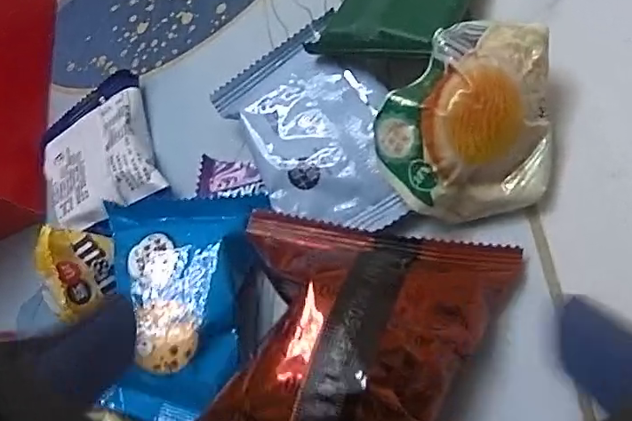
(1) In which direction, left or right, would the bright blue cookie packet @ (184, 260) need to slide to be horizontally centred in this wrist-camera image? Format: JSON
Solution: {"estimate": "right"}
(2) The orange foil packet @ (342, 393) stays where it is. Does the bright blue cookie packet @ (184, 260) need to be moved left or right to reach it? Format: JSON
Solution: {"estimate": "right"}
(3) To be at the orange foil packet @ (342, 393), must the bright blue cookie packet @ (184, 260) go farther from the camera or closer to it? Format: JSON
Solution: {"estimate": "closer"}
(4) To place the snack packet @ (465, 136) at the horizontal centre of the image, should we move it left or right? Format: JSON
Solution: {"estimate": "left"}
